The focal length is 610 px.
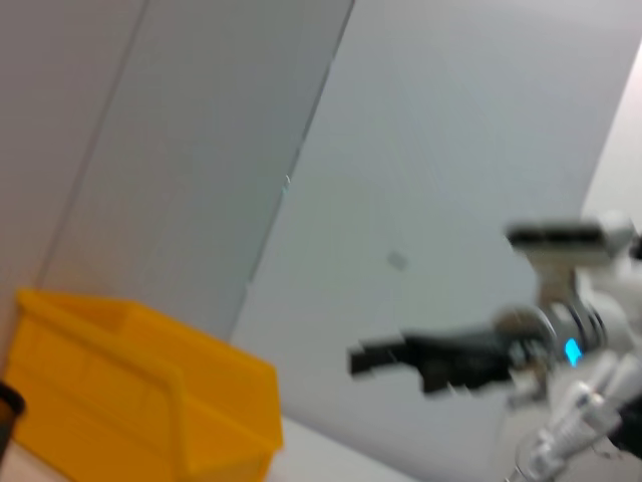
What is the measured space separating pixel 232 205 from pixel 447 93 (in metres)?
0.335

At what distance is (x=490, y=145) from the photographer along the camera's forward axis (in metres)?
0.819

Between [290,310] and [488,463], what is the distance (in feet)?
1.071

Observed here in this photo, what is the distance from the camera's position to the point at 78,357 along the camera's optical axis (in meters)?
0.473

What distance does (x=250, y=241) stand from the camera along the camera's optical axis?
2.790 ft

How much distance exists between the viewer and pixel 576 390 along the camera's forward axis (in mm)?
1995

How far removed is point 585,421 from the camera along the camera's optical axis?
5.923 ft

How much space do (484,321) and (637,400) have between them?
123.9cm

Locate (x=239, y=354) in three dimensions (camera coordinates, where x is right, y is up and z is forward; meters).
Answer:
(-0.068, -0.101, 0.554)

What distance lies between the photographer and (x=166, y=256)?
67.8 centimetres

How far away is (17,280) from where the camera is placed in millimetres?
502

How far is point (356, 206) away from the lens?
0.862 metres

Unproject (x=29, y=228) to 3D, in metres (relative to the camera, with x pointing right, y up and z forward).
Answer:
(-0.229, 0.012, 0.496)

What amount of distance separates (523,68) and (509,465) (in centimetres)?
180.5

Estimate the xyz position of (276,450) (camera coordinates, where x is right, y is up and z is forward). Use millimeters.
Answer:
(-32, -175, 520)

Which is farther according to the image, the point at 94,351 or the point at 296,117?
the point at 296,117

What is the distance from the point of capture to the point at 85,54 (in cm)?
49.1

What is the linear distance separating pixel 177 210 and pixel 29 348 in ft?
0.735

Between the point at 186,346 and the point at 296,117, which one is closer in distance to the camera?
the point at 186,346

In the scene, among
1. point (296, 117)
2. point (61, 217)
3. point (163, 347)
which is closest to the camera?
point (61, 217)

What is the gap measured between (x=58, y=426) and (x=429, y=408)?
487 mm

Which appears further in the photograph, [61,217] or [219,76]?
[219,76]

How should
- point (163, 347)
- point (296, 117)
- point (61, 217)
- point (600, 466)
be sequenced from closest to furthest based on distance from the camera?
point (61, 217) < point (163, 347) < point (296, 117) < point (600, 466)
